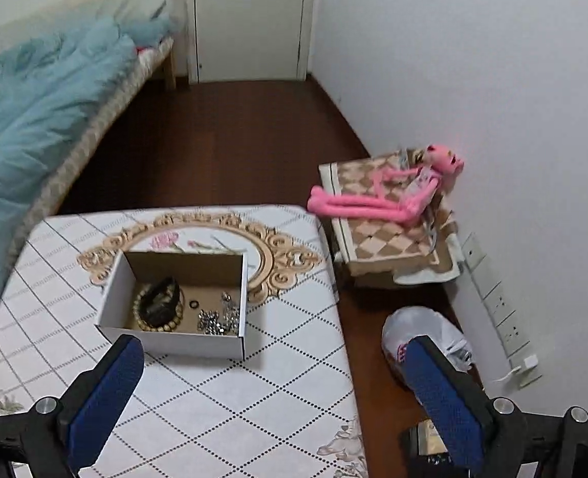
the spot at pixel 404,6 depth estimate (centimetres) ... 90.8
nearer of the spot at pixel 303,35 and the spot at pixel 29,140 ... spot at pixel 29,140
the spot at pixel 367,91 range from camera (centimetres) ... 138.1
depth of the spot at pixel 36,225 (centimetres) ... 52.6
the spot at pixel 489,290 compared to the spot at pixel 495,97, nearer ... spot at pixel 495,97
